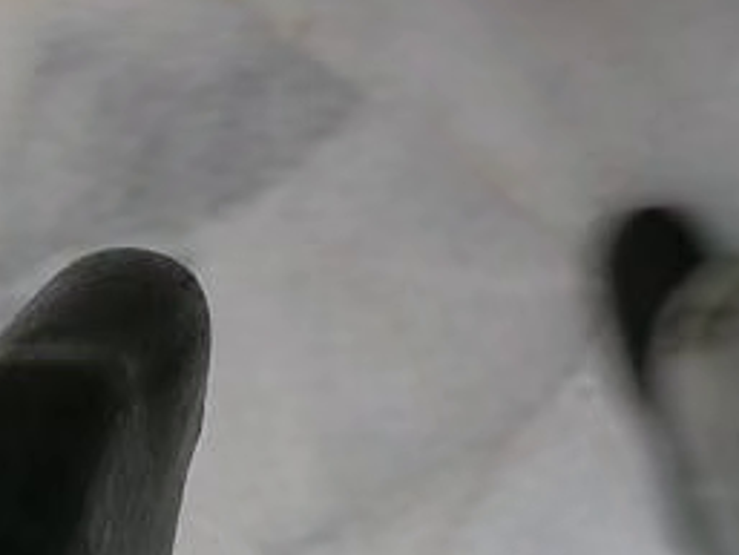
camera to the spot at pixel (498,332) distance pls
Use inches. 25.4 in.
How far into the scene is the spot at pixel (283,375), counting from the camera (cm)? Around 66.5 cm.
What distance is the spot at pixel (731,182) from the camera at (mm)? Its depth is about 617 mm.
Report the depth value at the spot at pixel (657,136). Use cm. I'd estimate 61.9 cm.
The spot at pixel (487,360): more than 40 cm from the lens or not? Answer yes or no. Yes.
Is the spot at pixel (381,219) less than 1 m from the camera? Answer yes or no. Yes.
